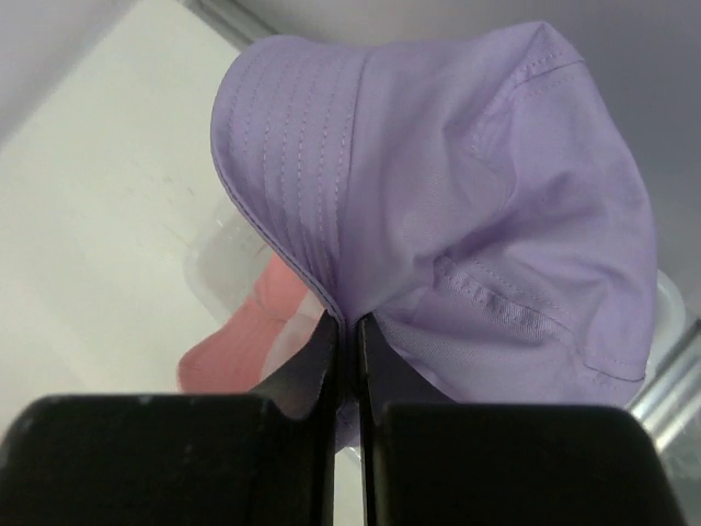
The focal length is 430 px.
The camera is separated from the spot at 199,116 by 52cm.
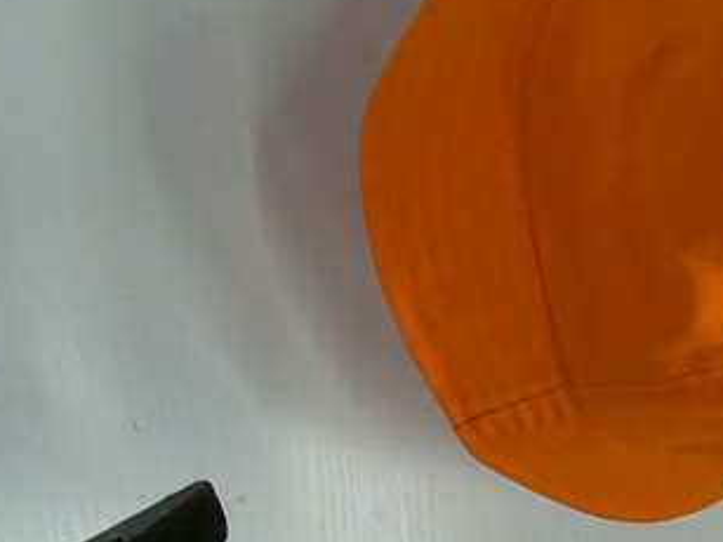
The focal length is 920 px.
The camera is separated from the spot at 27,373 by 31cm.
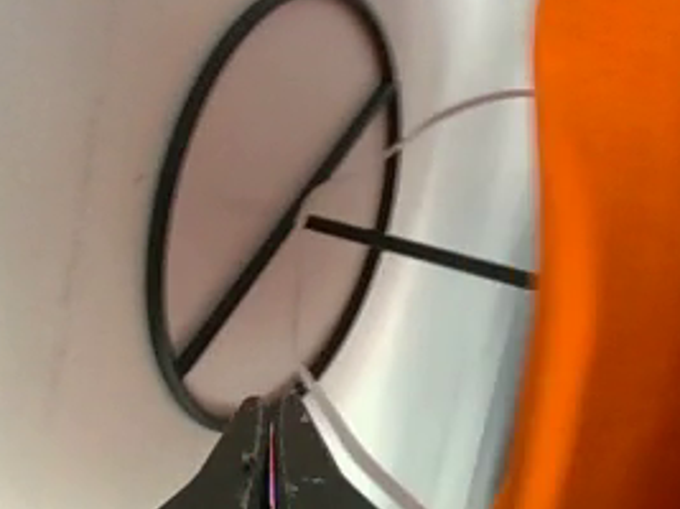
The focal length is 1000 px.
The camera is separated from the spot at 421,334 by 46cm.
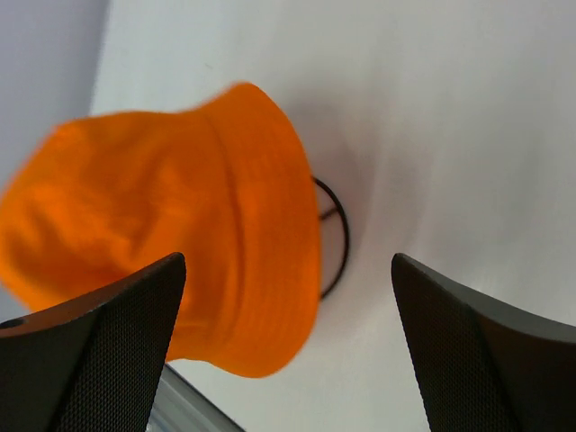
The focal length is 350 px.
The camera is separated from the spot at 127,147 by 20cm.
